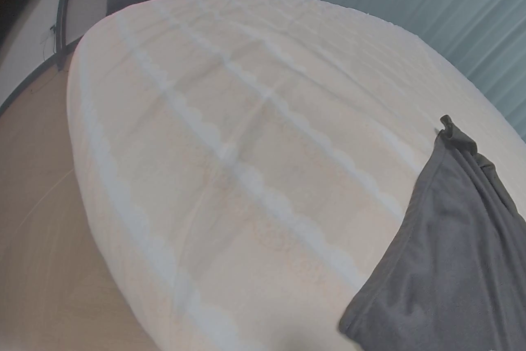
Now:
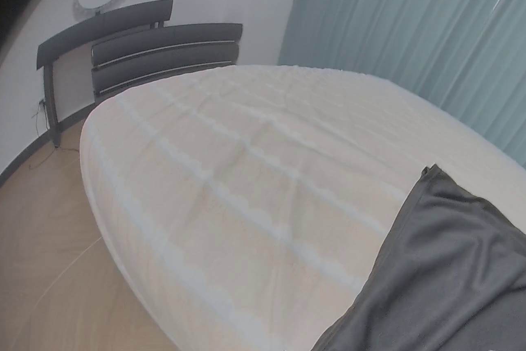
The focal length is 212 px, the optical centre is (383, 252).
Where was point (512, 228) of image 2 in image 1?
[514, 212]
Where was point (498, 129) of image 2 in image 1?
[521, 115]
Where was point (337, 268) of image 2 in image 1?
[281, 205]
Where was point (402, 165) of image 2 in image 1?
[404, 112]
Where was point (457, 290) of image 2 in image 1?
[433, 264]
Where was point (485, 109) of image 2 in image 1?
[513, 90]
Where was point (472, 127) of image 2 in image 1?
[495, 105]
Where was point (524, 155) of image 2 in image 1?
out of view
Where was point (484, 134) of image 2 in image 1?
[506, 116]
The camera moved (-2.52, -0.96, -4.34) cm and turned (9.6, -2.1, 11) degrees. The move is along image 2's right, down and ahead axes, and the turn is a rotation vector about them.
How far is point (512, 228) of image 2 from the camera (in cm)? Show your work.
Same point in image 1: (514, 212)
Lens distortion: too large to triangulate
Depth ≈ 36.3 cm
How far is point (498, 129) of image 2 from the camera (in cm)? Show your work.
Same point in image 1: (521, 115)
Lens distortion: too large to triangulate
Depth ≈ 127.9 cm
